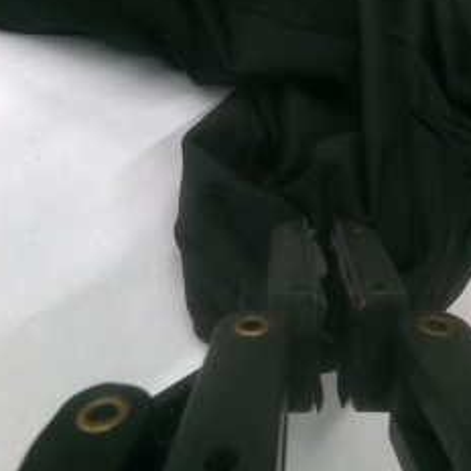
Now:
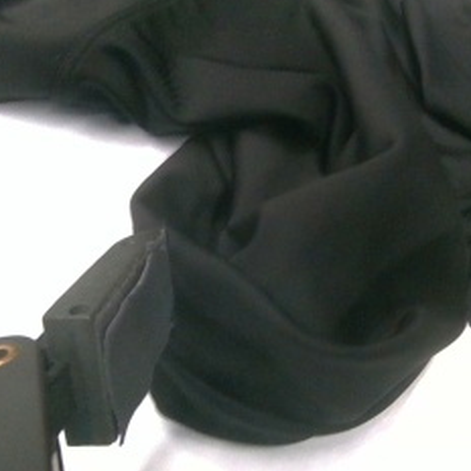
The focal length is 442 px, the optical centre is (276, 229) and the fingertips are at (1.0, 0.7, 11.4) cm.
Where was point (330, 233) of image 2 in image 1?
[367, 189]
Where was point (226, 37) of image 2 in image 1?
out of view
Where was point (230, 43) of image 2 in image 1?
[281, 1]
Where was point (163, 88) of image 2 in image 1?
[220, 38]
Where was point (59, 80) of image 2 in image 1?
[122, 17]
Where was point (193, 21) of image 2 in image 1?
out of view
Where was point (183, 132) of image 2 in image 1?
[229, 83]
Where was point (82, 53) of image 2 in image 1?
out of view
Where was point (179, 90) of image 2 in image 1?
[234, 41]
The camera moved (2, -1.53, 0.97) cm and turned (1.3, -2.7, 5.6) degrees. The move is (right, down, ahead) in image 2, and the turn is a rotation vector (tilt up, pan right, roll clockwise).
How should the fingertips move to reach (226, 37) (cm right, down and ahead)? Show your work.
Match in image 1: out of view, so can't triangulate
Estimated depth ~ 16.5 cm
Right of the camera = (x - centre x) * depth / focal length = (226 - 276) * 16.5 / 442 = -1.9 cm
Down from the camera = (y - centre y) * depth / focal length = (37 - 229) * 16.5 / 442 = -7.2 cm
Offset = (right, down, depth) - fingertips = (-1.9, -7.2, 16.5) - (1.0, 0.7, 11.4) = (-2.9, -7.9, 5.1) cm
Between the fingers? no
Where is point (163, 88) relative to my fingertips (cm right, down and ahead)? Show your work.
Match in image 1: (220, 38)
Lens distortion: small
With the camera's turn undone = (220, 38) rotated by (-1.3, 2.7, -5.6) degrees = (224, 56)
Shift in x = 224 - 163 = 61 px
Pixels from centre = 224 - 276 = -52 px
Depth = (focal length * move right - pixels from centre * move ahead) / shift = (442 * 2 - (-52) * 0.97) / 61 = (884 - (-50.44)) / 61 = 934.44 / 61 = 15.3 cm
Right of the camera = (x - centre x) * depth / focal length = (163 - 276) * 15.3 / 442 = -3.9 cm
Down from the camera = (y - centre y) * depth / focal length = (88 - 229) * 15.3 / 442 = -4.9 cm
Offset = (right, down, depth) - fingertips = (-3.9, -4.9, 15.3) - (1.0, 0.7, 11.4) = (-4.9, -5.6, 3.9) cm
Between the fingers? no
